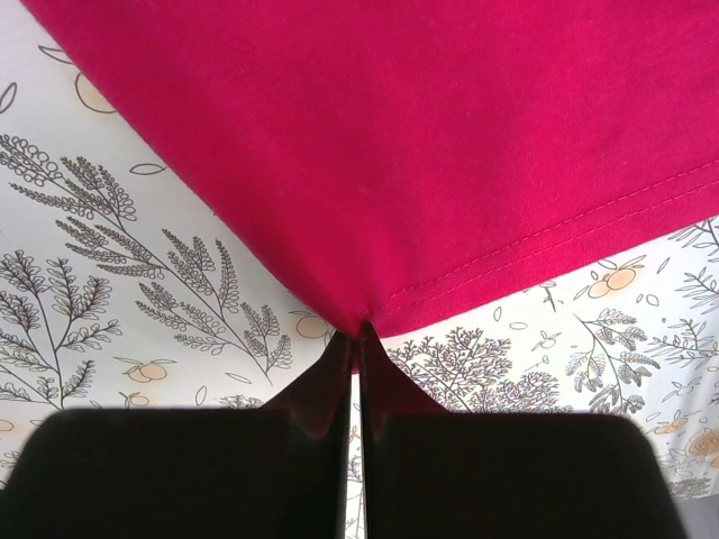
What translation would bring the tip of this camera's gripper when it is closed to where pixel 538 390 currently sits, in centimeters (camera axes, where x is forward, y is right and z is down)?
(4.6, 8.1, 3.2)

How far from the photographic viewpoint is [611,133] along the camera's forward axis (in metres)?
0.110

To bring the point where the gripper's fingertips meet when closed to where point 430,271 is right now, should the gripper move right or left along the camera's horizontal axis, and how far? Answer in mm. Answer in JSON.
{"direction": "right", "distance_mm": 23}

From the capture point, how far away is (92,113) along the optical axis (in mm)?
94

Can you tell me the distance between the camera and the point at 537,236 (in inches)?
5.08

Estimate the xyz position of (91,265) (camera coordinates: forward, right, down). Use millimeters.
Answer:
(121, -74, -2)

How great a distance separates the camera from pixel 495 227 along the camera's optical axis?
125 millimetres

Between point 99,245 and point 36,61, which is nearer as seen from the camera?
point 36,61

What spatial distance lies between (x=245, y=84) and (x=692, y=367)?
220mm

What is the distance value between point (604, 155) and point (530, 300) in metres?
0.055

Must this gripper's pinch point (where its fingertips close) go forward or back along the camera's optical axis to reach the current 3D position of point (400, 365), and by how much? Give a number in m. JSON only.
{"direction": "forward", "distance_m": 0.021}

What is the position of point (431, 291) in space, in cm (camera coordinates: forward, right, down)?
(13.9, 2.3, 0.5)

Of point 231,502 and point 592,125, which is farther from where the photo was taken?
point 592,125

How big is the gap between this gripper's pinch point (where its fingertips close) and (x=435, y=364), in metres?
0.042

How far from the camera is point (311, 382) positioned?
92 mm

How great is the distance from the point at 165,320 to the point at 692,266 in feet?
0.581

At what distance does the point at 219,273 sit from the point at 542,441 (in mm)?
111

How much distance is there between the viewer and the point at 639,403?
0.706 ft

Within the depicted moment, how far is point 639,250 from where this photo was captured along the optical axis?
0.466 ft

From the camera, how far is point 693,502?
1.126 ft

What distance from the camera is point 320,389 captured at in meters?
0.088

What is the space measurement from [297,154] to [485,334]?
0.098 m

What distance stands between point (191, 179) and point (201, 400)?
0.328 ft

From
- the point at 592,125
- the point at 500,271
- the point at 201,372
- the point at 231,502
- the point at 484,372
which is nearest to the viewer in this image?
the point at 231,502

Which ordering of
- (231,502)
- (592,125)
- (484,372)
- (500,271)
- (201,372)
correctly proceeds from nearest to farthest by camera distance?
(231,502)
(592,125)
(500,271)
(201,372)
(484,372)

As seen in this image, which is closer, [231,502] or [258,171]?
[231,502]

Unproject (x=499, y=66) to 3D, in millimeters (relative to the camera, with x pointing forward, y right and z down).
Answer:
(95, 30, -45)
